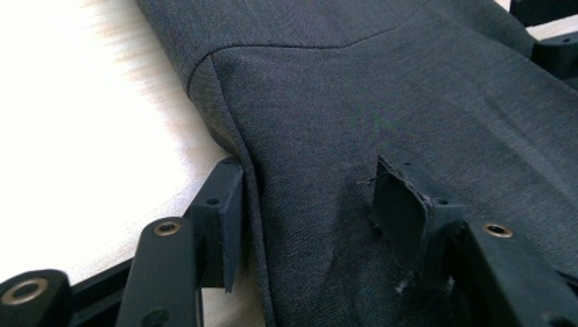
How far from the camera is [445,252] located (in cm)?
7.2

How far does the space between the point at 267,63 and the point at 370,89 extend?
5.6cm

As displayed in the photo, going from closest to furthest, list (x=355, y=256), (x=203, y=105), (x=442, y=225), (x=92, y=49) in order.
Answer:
(x=442, y=225), (x=355, y=256), (x=203, y=105), (x=92, y=49)

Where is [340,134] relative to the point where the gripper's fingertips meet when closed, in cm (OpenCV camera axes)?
(1.2, -2.0, 1.3)

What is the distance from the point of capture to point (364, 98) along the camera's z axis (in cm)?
15.0

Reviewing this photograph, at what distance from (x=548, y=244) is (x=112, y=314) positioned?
0.159 metres

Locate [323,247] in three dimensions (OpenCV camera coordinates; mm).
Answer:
(10, 25, 90)

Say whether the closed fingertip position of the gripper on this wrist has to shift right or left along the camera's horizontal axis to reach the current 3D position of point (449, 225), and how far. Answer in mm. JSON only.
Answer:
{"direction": "right", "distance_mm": 29}

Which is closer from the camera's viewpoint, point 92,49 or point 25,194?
point 25,194

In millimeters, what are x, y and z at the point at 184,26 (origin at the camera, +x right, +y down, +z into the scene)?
(-51, -67, 143)

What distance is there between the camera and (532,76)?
0.583ft

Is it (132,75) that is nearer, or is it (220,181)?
(220,181)

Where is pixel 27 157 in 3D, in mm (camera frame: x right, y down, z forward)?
(-99, -2, 111)

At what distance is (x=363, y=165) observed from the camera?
11.8 centimetres

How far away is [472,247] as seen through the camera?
2.50 inches

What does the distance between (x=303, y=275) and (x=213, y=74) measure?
0.283ft

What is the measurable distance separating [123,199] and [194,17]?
0.313ft

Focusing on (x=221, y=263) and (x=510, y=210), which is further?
(x=510, y=210)

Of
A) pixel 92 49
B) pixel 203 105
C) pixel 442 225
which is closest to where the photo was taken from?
pixel 442 225

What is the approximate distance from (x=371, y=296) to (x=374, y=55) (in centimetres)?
13.5

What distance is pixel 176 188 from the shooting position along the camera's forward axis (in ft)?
0.398

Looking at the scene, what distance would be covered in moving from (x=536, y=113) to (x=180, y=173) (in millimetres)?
198

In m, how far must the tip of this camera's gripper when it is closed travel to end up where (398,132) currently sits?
0.054

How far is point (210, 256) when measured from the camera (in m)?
0.076

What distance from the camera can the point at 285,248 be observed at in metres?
0.089

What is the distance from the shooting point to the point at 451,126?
0.149 meters

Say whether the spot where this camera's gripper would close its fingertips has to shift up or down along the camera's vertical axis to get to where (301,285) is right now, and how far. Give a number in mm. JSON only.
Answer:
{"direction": "down", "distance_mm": 27}
